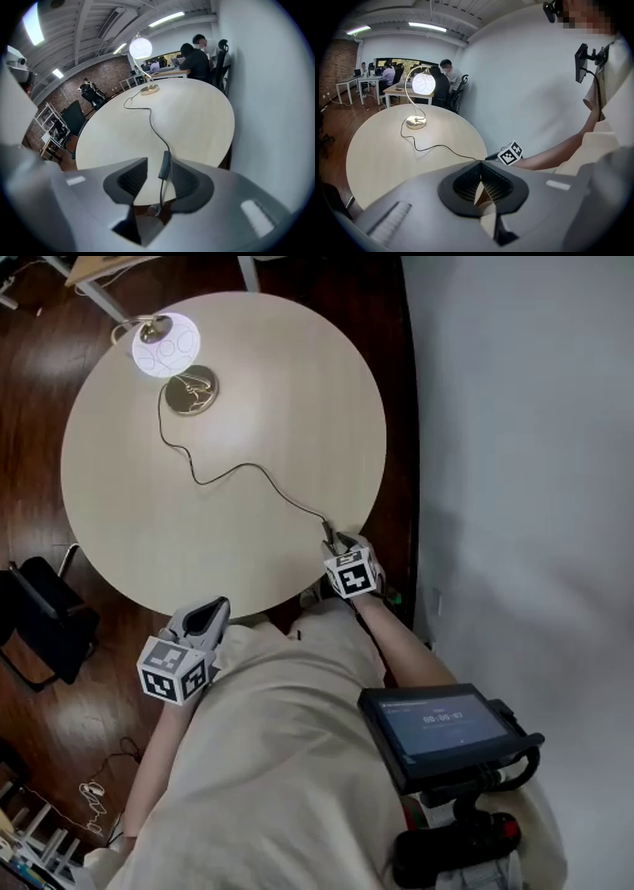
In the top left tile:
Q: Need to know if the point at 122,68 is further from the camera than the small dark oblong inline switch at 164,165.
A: yes
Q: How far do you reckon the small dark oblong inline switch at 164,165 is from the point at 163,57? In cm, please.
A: 299.8 cm
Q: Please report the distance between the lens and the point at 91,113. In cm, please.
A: 327.1 cm
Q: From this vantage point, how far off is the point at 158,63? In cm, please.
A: 216.3 cm
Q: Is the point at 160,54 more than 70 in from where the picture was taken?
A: yes
